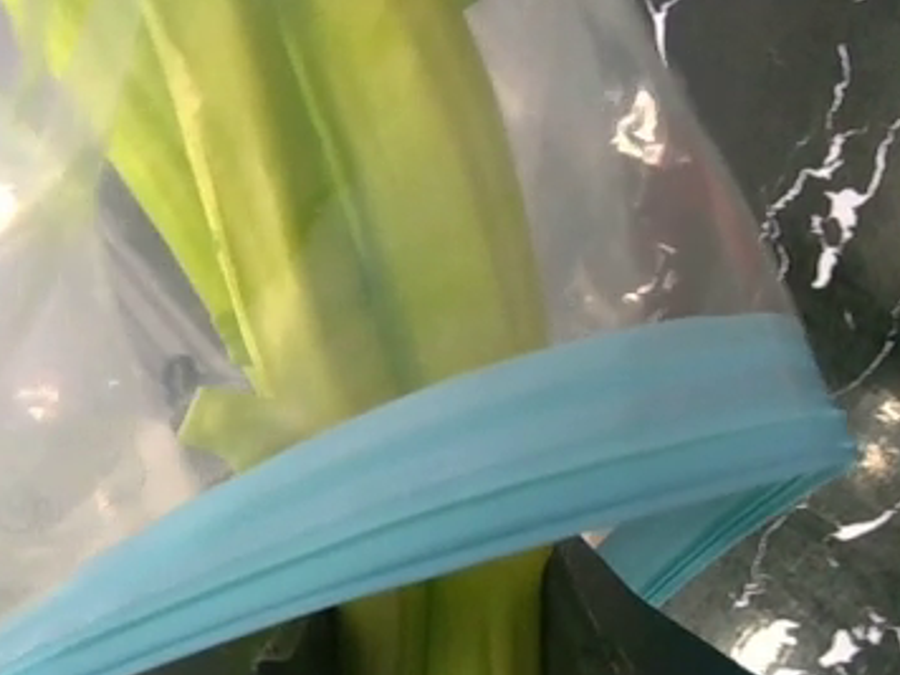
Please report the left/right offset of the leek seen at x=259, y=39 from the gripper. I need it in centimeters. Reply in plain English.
Measured sideways from the fingers, the position of the leek seen at x=259, y=39 is 2 centimeters to the left.
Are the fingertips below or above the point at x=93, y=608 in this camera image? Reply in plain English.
In the camera image, the fingertips are above the point at x=93, y=608.
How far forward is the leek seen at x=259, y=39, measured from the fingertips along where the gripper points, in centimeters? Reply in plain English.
The approach-axis offset between the TCP and the leek seen at x=259, y=39 is 3 centimeters.
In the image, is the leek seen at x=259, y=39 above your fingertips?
Yes.
